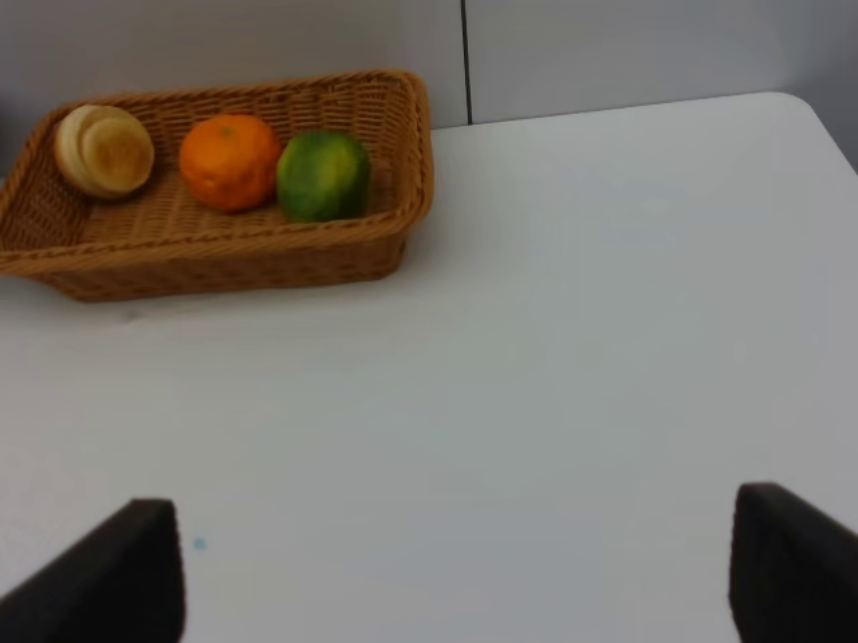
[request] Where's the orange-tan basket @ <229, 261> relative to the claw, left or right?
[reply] left
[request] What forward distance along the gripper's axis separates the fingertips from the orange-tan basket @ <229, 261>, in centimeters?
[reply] 40.1
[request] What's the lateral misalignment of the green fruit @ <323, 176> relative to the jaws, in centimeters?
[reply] 7.2 to the left
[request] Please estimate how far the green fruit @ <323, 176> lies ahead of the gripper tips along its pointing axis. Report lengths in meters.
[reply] 0.436
